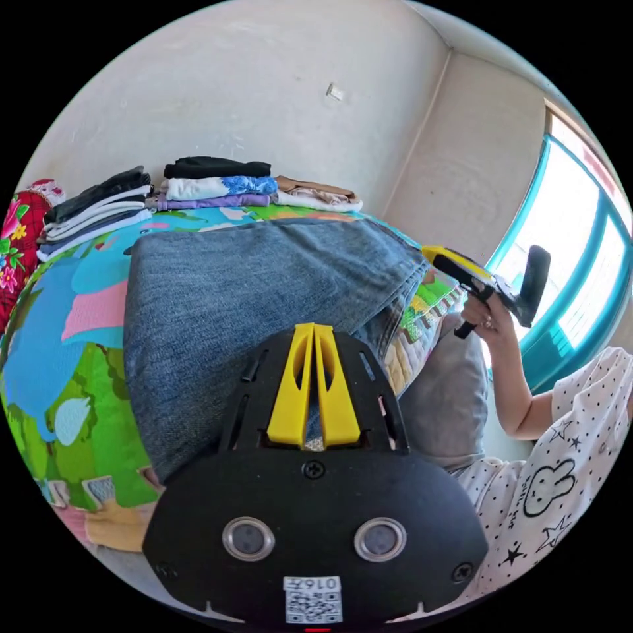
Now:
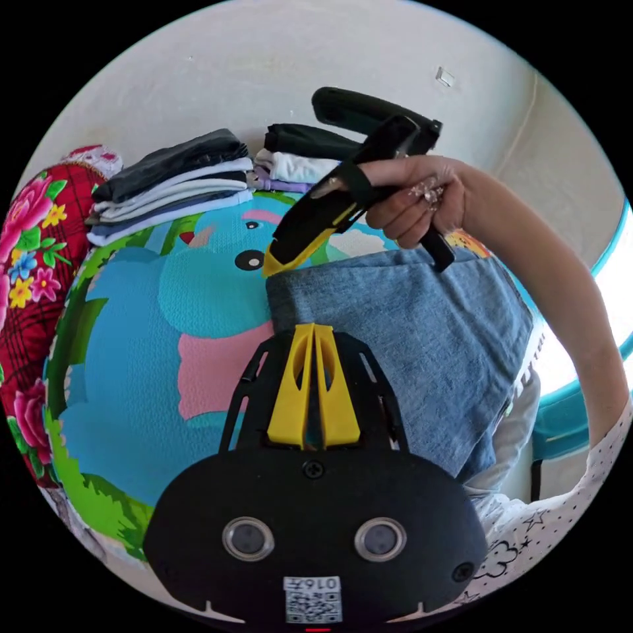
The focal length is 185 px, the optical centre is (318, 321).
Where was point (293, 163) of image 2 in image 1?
[183, 185]
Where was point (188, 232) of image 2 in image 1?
[101, 243]
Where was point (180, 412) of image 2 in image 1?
[62, 335]
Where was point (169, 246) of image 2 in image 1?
[87, 252]
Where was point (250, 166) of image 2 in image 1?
[149, 190]
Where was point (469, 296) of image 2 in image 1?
[326, 242]
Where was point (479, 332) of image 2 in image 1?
[334, 262]
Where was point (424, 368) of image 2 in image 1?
[248, 285]
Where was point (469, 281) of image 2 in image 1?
[330, 234]
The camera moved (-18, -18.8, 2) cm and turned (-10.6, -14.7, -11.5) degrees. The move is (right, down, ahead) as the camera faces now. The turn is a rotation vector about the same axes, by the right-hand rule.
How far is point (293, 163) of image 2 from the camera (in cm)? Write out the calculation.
Same point in image 1: (183, 185)
Lens distortion: too large to triangulate
Depth ~ 41.3 cm
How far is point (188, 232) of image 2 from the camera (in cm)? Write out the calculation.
Same point in image 1: (101, 243)
Lens distortion: too large to triangulate
Depth ~ 32.4 cm
